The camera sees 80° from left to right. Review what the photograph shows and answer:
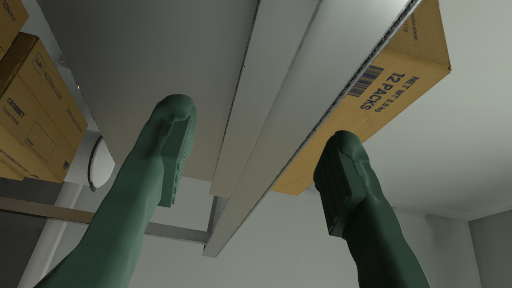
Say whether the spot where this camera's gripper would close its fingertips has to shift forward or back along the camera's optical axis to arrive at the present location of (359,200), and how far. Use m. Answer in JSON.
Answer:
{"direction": "back", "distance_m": 0.032}

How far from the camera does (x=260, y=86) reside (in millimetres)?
163

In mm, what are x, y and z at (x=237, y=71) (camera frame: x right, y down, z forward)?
(-12, -48, 205)

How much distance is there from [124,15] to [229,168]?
0.140 meters

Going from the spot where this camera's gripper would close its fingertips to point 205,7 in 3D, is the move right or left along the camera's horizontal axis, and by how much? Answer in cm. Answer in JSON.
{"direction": "left", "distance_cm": 2.8}

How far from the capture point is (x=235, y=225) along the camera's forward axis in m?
0.562

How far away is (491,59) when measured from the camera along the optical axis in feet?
3.189

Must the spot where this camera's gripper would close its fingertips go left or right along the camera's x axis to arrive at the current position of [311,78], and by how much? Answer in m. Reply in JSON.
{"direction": "right", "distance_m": 0.034}

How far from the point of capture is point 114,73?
0.223 metres

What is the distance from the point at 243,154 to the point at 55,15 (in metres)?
0.148

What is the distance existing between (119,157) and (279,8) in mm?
303

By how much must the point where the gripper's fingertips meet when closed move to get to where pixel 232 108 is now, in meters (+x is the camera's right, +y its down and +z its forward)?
(-0.015, -0.021, 0.048)

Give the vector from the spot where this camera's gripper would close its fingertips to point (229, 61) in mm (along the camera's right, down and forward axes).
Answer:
(-18, -53, 62)

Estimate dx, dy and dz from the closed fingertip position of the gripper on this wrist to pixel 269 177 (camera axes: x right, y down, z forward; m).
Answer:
(0.014, 0.037, 0.208)

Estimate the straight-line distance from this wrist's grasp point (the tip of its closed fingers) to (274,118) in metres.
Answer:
0.105

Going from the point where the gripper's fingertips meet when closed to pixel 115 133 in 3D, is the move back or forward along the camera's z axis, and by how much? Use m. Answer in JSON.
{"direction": "forward", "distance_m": 0.172}

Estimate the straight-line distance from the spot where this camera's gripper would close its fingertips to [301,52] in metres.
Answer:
0.070

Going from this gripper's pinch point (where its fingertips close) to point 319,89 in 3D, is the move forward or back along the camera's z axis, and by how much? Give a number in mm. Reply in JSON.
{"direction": "forward", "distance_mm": 66}

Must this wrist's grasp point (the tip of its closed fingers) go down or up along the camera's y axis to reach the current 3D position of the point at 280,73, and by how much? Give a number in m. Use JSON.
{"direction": "up", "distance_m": 0.035}

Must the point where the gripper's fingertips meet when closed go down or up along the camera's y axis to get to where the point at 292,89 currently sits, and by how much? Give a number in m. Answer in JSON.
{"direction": "up", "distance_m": 0.036}
